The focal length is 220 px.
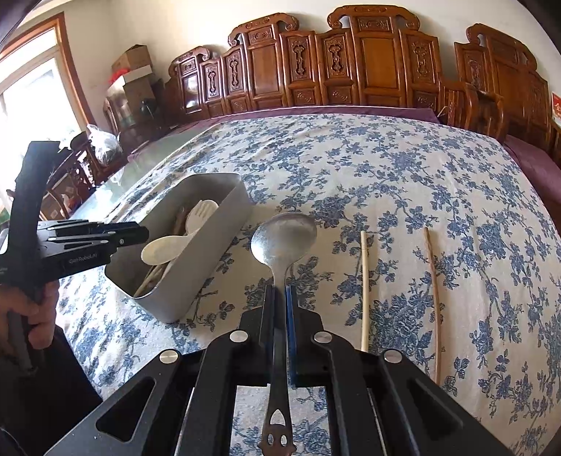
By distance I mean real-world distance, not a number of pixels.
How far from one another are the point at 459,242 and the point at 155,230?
15.95 inches

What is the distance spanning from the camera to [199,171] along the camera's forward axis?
0.477 metres

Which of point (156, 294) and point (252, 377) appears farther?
point (156, 294)

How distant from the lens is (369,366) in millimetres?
64

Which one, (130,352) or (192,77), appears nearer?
(130,352)

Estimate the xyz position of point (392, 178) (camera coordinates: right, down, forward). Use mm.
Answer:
(175, -78, 313)

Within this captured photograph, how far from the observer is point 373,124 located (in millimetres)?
497

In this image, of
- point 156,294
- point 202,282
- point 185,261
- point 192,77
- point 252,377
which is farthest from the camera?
point 192,77

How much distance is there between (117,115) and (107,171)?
561 mm

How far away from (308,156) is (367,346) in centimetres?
34.9

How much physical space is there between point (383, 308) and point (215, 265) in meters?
0.187

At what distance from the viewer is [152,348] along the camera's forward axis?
186mm

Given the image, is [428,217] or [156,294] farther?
[428,217]

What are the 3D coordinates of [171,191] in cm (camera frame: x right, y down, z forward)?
(-16.7, -5.8, 31.4)

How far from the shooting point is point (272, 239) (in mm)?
147

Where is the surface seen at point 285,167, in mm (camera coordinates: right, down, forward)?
(9, -107, 391)

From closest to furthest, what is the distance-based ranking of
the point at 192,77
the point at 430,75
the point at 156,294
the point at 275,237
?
the point at 275,237 → the point at 156,294 → the point at 430,75 → the point at 192,77

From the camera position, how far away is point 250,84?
4.207 ft

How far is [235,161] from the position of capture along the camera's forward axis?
46.7cm

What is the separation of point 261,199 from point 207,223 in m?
0.122

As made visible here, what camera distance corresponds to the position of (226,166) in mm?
446

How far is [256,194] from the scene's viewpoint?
0.347 metres
